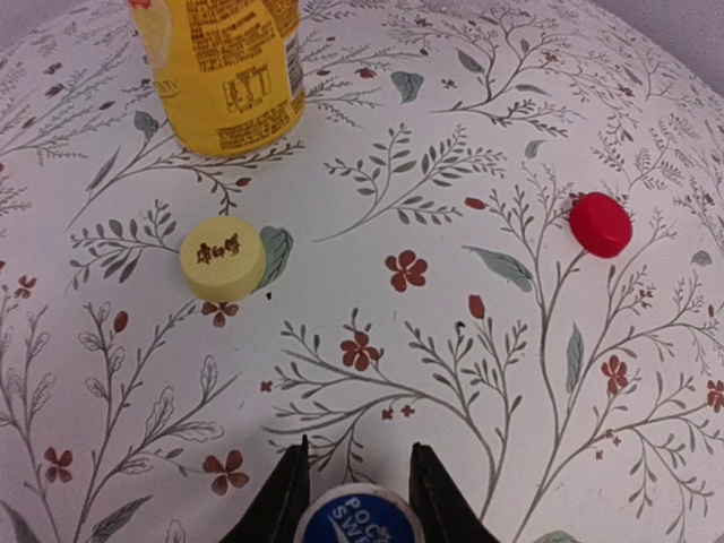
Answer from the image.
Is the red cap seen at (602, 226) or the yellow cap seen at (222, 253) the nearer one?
yellow cap

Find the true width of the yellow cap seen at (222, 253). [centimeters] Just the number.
2.9

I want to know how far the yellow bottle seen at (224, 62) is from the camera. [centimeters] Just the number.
11.6

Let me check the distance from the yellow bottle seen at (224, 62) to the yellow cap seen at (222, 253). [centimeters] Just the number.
6.7

